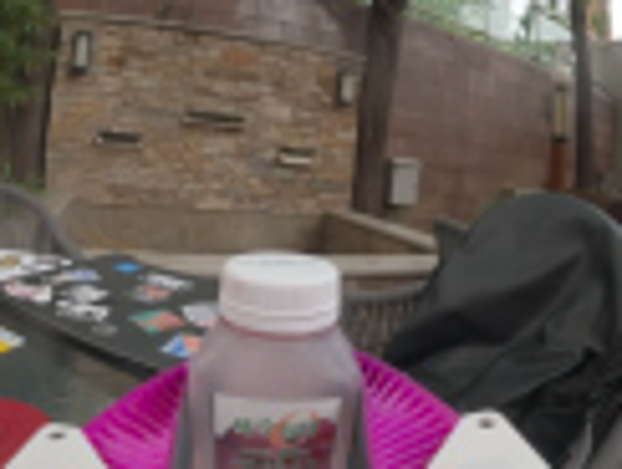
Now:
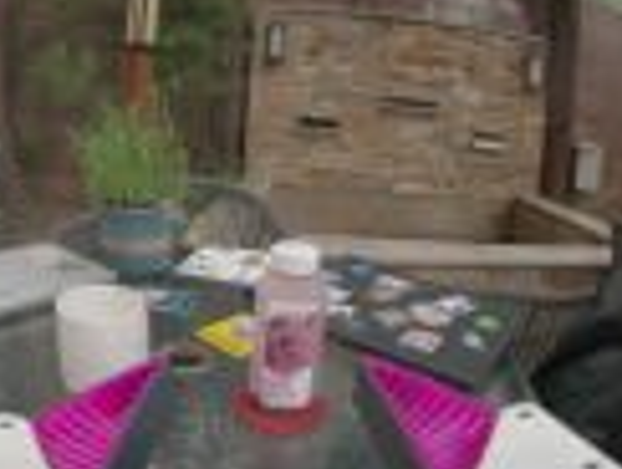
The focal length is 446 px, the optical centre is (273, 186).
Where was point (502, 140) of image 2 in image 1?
[311, 155]
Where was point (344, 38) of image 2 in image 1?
[150, 49]
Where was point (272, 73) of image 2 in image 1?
[75, 84]
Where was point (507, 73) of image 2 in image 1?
[318, 89]
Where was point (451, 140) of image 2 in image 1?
[256, 155]
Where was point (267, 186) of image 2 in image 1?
[65, 202]
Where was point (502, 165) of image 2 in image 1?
[311, 180]
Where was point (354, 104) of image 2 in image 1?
[156, 118]
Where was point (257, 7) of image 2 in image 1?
[66, 15]
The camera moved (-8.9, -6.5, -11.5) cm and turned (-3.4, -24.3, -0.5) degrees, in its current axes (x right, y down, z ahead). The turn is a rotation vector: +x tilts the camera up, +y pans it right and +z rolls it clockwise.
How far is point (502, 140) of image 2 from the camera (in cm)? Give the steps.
Same point in image 1: (311, 155)
Lens distortion: too large to triangulate
Estimated depth ~ 336.8 cm
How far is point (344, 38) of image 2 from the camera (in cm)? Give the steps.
Same point in image 1: (150, 49)
Lens distortion: too large to triangulate
Estimated depth ~ 321.2 cm
